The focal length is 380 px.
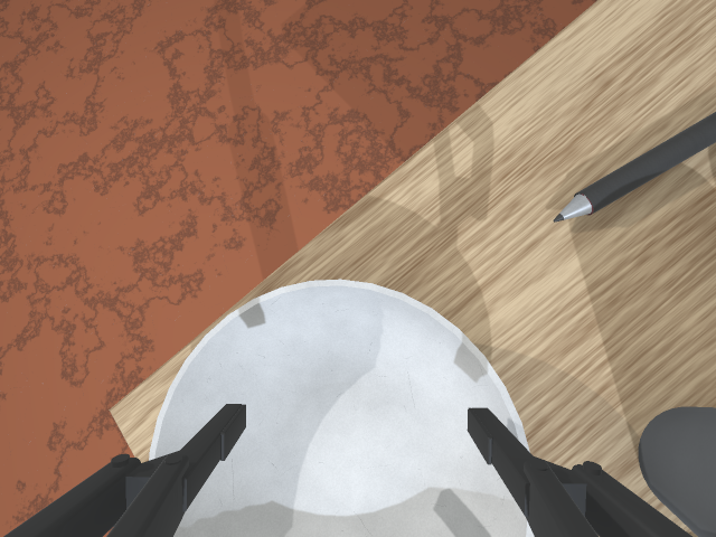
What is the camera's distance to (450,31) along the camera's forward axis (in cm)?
111.3

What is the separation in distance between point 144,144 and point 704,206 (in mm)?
1385

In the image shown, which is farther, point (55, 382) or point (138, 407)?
point (55, 382)

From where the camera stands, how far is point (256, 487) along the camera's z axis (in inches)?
7.76

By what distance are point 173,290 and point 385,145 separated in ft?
2.426

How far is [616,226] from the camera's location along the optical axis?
0.200 meters

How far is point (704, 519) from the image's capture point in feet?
0.421

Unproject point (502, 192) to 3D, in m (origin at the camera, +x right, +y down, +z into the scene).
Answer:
(0.082, -0.043, 0.213)

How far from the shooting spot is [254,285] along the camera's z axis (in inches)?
41.59

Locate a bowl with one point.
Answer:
(342,420)

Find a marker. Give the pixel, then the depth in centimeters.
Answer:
(641, 169), 19.0 centimeters

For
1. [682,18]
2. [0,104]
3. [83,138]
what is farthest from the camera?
[0,104]

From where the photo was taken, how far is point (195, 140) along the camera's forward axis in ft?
3.885

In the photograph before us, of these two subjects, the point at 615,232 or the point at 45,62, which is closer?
the point at 615,232

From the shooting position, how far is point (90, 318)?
1121mm

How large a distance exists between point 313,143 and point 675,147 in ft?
3.334

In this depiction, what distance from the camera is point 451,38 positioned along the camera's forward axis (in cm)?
110.8

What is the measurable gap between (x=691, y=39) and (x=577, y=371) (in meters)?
0.199

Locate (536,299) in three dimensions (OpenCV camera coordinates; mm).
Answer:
(94, 16, 199)
